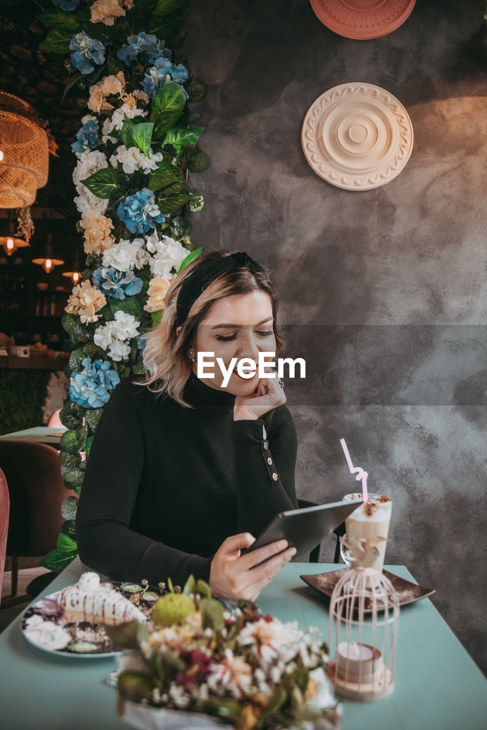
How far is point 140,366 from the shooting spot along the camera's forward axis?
206 centimetres

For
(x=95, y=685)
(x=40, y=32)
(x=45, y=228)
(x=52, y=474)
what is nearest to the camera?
(x=95, y=685)

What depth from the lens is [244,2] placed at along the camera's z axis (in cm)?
209

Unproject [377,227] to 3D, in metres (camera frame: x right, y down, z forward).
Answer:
(0.53, -0.54, 2.08)

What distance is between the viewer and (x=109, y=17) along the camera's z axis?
2.01m

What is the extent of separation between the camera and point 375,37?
2041mm

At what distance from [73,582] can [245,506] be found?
45 centimetres

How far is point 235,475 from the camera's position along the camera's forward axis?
143 cm

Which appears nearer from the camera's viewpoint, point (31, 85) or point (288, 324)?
point (288, 324)

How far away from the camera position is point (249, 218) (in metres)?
2.13

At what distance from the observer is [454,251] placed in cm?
207

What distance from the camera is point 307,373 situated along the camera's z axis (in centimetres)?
210

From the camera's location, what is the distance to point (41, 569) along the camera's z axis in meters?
3.61

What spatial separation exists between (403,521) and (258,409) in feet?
3.02

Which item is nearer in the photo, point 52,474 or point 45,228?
point 52,474

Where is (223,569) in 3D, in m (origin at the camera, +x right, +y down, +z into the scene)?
(-0.04, 0.39, 1.02)

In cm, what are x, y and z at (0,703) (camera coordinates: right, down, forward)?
(-34, 48, 75)

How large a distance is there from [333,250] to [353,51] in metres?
0.77

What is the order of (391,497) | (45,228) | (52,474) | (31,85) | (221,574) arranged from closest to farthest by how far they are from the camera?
(221,574), (391,497), (52,474), (31,85), (45,228)

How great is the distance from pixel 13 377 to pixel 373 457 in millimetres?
5581

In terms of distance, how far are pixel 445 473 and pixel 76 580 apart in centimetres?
144

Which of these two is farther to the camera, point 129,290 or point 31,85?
point 31,85

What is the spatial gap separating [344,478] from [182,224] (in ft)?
3.93
